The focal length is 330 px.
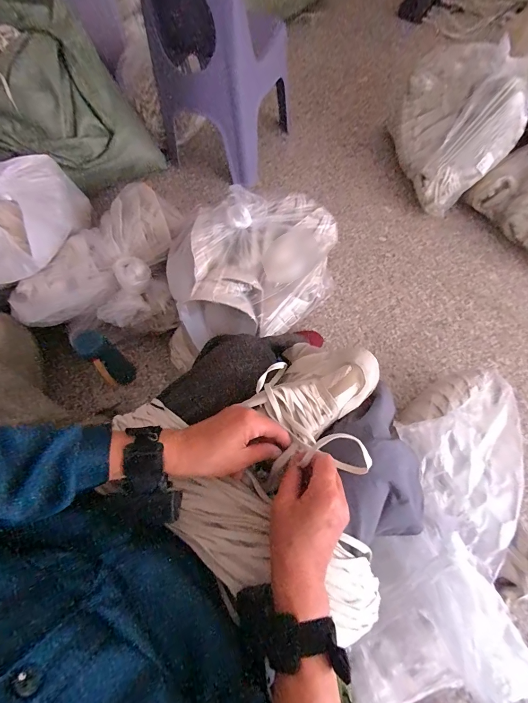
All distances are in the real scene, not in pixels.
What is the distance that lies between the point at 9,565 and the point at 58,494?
57 millimetres

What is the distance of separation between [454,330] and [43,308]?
1.059 metres

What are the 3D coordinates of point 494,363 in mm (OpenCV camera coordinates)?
(630, 34, 896)

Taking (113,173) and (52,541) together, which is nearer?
(52,541)

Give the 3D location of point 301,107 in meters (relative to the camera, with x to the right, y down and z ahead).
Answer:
(0.149, -0.960, 1.297)

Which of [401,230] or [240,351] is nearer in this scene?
[240,351]

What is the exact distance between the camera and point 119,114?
1.028m

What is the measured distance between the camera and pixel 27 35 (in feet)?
2.892

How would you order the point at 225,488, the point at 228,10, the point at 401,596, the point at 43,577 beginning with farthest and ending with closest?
1. the point at 228,10
2. the point at 401,596
3. the point at 225,488
4. the point at 43,577

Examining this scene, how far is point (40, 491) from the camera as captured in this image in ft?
0.943

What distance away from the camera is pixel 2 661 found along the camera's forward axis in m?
0.234

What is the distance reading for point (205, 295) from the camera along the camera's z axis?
69.2 cm

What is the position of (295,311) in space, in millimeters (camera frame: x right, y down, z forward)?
(81, -102, 840)

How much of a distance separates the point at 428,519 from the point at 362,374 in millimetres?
374

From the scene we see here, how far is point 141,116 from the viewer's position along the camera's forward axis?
1.081m

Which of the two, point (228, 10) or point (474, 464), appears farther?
point (228, 10)

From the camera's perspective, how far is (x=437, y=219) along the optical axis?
1071 mm

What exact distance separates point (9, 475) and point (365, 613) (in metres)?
0.367

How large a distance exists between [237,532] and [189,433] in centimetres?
11.8

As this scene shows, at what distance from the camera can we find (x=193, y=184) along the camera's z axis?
3.781 feet

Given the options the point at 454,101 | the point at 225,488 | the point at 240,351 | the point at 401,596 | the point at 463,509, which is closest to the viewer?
the point at 225,488

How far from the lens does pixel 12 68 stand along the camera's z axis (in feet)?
2.825

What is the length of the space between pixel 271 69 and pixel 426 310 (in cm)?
84.4
